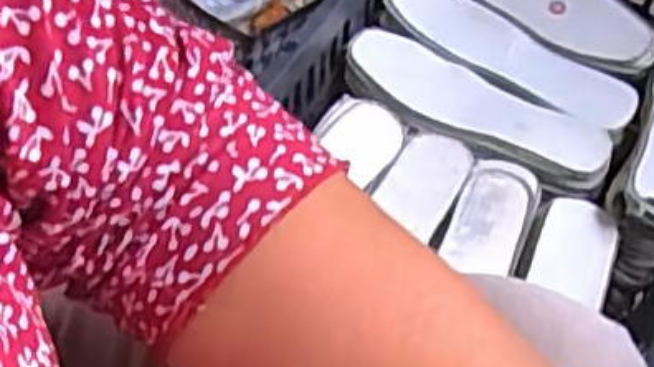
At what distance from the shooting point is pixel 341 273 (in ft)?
0.967

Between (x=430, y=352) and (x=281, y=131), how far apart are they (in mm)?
95

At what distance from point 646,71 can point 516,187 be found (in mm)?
163

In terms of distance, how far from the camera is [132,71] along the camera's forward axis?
29.4 centimetres

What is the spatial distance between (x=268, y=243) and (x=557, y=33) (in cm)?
58.5

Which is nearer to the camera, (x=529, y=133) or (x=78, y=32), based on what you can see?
(x=78, y=32)

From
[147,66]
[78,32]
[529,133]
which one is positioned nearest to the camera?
[78,32]

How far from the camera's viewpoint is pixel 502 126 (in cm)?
77.7

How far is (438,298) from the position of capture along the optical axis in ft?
0.972

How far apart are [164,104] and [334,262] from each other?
0.074m

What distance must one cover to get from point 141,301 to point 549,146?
0.511 meters

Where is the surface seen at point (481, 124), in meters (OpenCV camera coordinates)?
(0.126, -0.048, 0.777)

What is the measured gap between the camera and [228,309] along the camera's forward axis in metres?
0.301

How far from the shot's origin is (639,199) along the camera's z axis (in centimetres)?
69.5

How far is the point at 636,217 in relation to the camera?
27.74 inches

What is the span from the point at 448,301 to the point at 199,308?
8.0 centimetres

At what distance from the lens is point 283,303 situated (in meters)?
0.295

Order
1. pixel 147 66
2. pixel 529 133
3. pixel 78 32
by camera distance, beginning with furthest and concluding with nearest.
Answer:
1. pixel 529 133
2. pixel 147 66
3. pixel 78 32

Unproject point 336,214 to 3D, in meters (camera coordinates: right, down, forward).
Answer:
(0.003, 0.010, 0.313)

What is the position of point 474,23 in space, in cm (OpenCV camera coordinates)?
(13.0, -14.0, 83.5)

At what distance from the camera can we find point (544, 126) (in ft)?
2.556

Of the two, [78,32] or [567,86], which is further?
[567,86]
